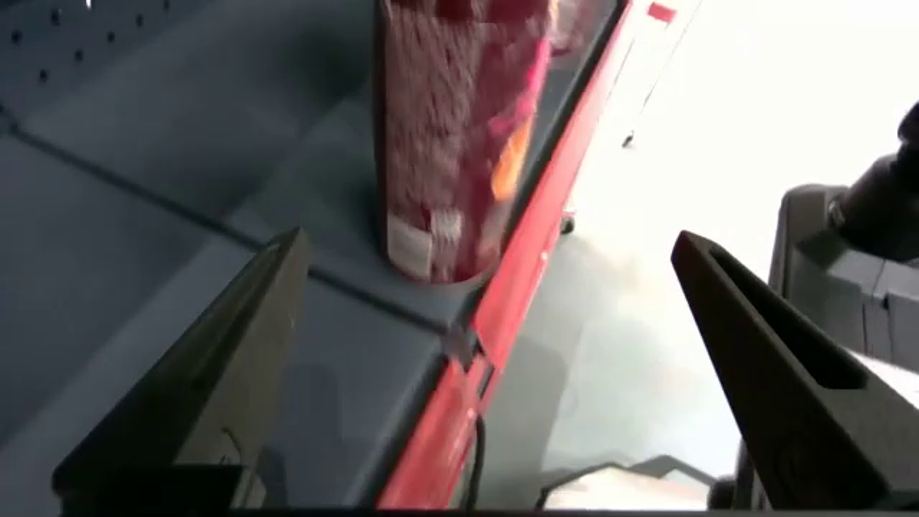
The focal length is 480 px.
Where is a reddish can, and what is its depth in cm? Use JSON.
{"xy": [464, 49], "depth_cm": 14.7}
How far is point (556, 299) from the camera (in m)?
1.36
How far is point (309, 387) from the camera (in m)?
0.21
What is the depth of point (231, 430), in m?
0.09
